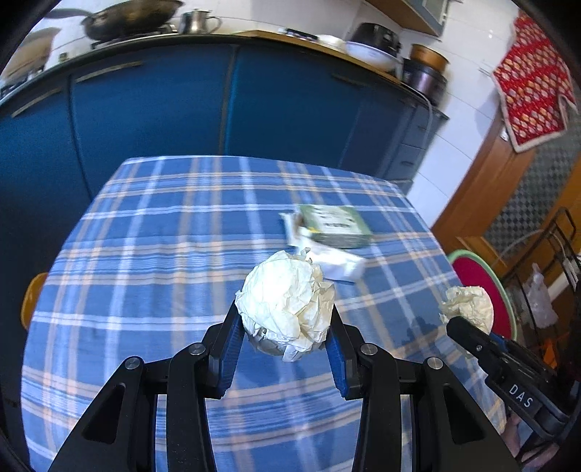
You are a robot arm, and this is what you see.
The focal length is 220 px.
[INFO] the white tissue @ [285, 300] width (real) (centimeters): 4.6
